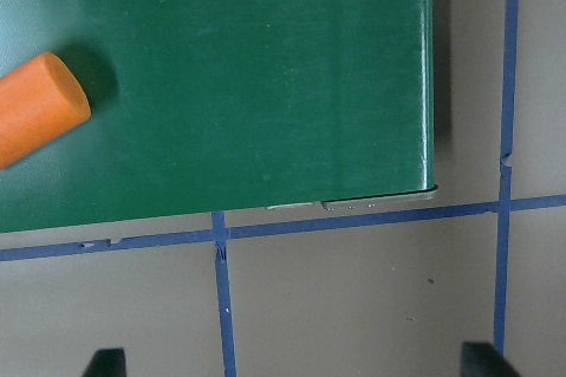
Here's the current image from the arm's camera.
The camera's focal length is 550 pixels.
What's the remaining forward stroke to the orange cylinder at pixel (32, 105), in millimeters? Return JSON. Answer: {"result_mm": 173}
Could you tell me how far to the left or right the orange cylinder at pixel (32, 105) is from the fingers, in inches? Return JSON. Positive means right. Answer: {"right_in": -5.5}
